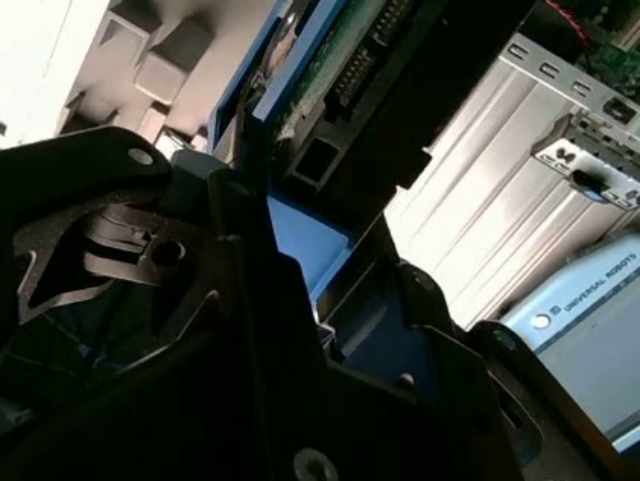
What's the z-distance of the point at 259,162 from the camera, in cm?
Depth: 13.6cm.

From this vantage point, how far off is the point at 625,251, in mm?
About 579mm from the camera.

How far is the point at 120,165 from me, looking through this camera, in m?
Maybe 0.101m.

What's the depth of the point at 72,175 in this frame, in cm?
9.3cm.

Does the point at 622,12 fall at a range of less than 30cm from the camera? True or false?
false

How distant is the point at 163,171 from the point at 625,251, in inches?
It's about 22.1in.

